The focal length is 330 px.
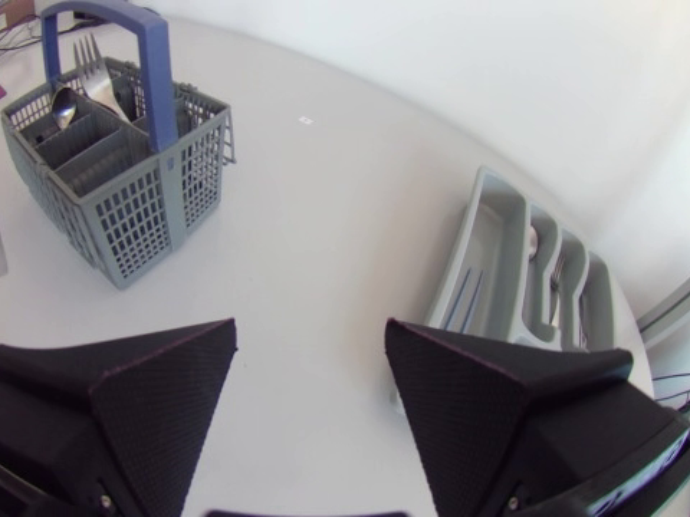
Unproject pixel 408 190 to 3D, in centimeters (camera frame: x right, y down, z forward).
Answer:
(8.9, -9.3, 43.6)

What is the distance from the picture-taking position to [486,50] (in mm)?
499

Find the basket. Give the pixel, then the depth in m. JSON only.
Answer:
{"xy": [155, 201], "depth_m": 0.213}

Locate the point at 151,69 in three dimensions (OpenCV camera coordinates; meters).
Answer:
(-0.110, -0.109, 0.141)

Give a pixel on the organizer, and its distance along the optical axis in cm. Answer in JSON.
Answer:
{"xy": [472, 259], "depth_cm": 39.0}

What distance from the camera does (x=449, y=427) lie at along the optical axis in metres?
0.07

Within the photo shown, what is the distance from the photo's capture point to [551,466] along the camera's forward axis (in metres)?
0.04

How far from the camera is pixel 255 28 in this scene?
0.65 metres

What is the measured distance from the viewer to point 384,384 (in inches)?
10.47

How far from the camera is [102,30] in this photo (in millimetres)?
559

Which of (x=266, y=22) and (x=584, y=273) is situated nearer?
(x=584, y=273)

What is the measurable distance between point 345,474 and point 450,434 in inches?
7.44

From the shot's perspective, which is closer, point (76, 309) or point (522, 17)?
point (76, 309)

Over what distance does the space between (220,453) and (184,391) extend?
0.17 metres

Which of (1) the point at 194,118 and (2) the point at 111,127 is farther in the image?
(1) the point at 194,118

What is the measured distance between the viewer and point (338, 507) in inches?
7.62

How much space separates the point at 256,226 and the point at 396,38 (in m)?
0.52

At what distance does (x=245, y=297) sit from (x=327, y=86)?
47.3 cm

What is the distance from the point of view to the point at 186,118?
0.827 feet
